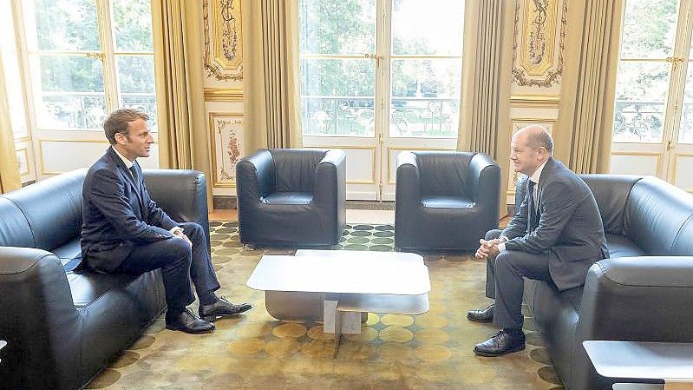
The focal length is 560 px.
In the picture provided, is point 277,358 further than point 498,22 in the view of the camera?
No

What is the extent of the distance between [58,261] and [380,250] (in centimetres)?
238

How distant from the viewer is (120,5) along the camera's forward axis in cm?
534

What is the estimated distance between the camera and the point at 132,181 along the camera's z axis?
9.37 feet

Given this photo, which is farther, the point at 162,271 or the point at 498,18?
the point at 498,18

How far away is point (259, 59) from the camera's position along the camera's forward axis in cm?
496

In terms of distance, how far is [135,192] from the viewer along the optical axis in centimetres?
287

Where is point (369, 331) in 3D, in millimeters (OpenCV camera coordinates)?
(123, 714, 2951)

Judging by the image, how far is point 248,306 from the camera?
3139 mm

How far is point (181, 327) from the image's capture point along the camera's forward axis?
2.90 metres

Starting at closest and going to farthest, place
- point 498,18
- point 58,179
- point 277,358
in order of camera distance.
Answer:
1. point 277,358
2. point 58,179
3. point 498,18

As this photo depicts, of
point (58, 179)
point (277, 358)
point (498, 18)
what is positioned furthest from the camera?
point (498, 18)

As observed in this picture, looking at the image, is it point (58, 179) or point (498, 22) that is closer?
point (58, 179)

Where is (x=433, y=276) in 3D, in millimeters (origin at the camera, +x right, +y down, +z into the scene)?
(570, 535, 3697)

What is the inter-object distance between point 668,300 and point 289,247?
8.97 feet

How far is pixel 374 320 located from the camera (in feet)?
10.1

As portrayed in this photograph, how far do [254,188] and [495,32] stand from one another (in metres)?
2.42

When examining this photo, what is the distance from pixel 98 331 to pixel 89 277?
0.36 metres

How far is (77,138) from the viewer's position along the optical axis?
5.66 m

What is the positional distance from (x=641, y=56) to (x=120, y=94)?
4875 mm

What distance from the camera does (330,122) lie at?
5.39 metres

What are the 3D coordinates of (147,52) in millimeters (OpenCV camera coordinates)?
(-1900, -1355, 5363)

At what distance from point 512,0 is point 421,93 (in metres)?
1.12
